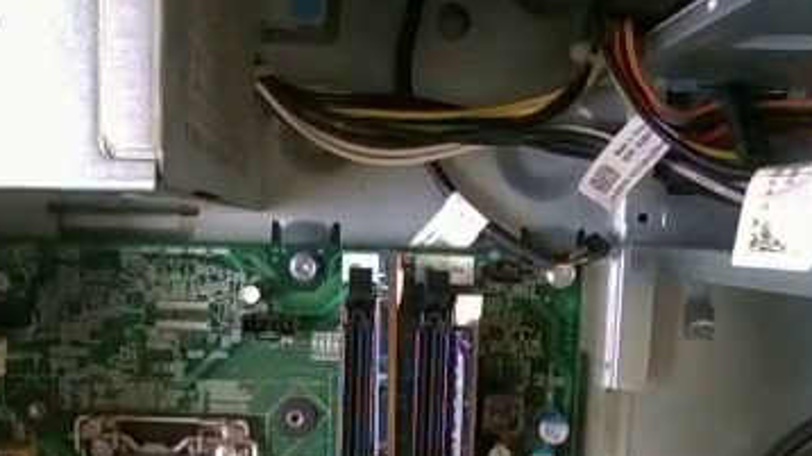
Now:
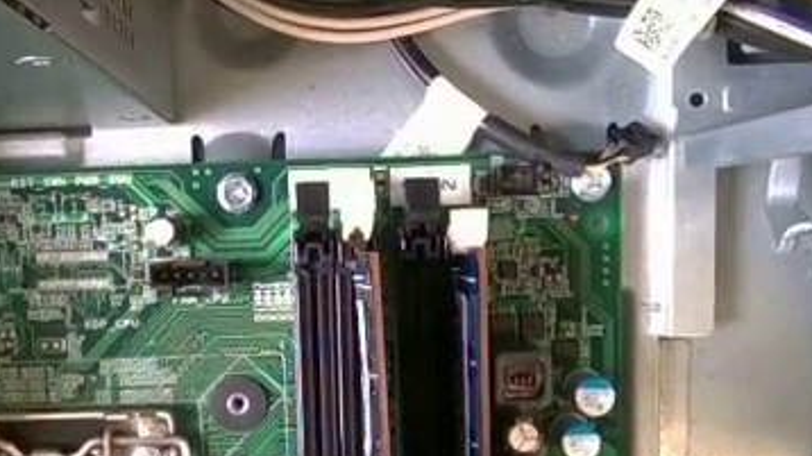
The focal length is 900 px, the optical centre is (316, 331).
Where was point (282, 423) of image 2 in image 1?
[326, 434]
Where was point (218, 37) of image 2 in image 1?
[297, 149]
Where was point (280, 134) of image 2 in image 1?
[336, 224]
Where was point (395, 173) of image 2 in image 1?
[419, 259]
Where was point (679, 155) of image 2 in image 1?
[627, 258]
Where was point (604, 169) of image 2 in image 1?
[571, 266]
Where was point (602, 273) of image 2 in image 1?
[566, 340]
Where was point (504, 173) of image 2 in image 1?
[498, 265]
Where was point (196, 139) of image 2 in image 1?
[275, 223]
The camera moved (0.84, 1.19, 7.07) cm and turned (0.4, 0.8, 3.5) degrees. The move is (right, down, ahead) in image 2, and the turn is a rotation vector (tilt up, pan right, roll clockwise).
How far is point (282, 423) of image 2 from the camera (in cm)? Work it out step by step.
Match in image 1: (326, 434)
Lens distortion: small
Without the rotation = (326, 434) rotated by (-0.4, -0.8, -3.5) degrees = (320, 440)
Shift in x = 320 - 282 = 38 px
Pixels from centre = 320 - 316 = 4 px
Depth = (focal length × move right - pixels from centre × move ahead) / shift = (900 × 0.84 - 4 × 7.07) / 38 = (756 - 28.28) / 38 = 727.72 / 38 = 19.2 cm
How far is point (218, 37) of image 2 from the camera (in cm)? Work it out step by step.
Match in image 1: (297, 149)
Lens distortion: small
Without the rotation = (297, 149) rotated by (-0.4, -0.8, -3.5) degrees = (274, 157)
Shift in y = 157 - 37 = 120 px
Pixels from centre = 157 - 331 = -174 px
Depth = (focal length × move down - pixels from centre × move ahead) / shift = (900 × 1.19 - (-174) × 7.07) / 120 = (1071 - (-1230.18)) / 120 = 2301.18 / 120 = 19.2 cm
